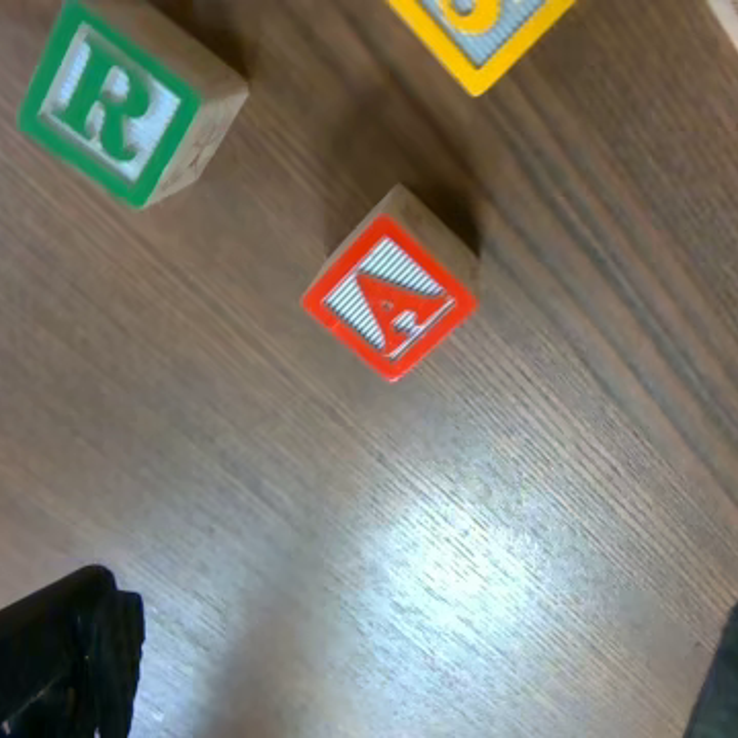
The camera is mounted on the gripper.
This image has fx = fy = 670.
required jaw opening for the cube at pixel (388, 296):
3.7 centimetres
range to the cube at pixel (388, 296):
14.9 centimetres
